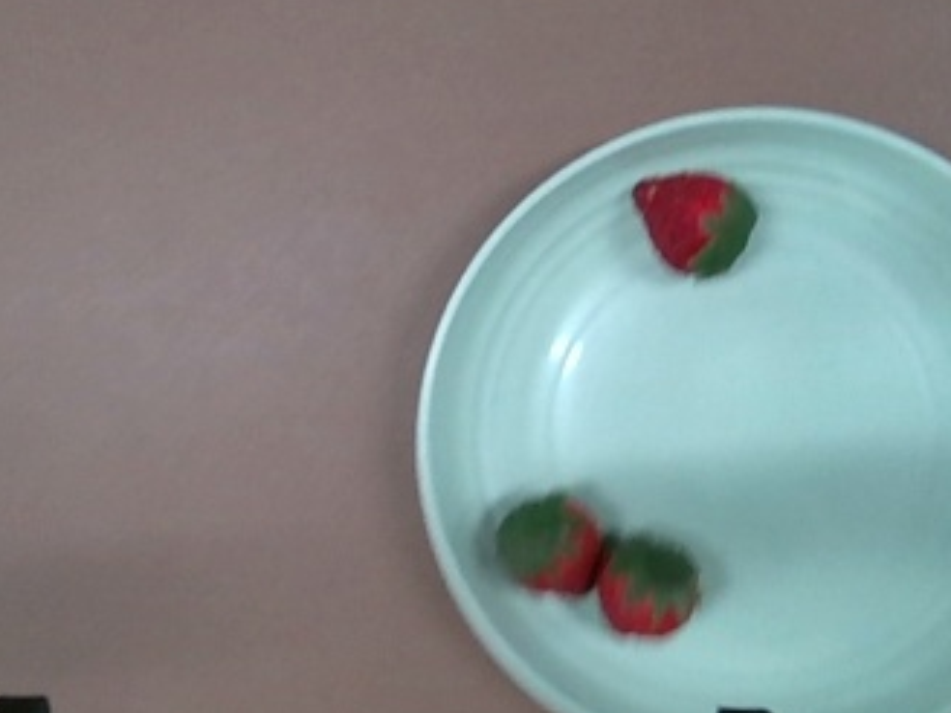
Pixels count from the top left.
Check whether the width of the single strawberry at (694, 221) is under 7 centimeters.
Yes.
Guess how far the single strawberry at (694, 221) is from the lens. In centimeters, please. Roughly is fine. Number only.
33
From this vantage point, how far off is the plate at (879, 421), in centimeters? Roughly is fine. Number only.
35
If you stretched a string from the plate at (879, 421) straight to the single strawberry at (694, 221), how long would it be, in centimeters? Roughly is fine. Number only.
9
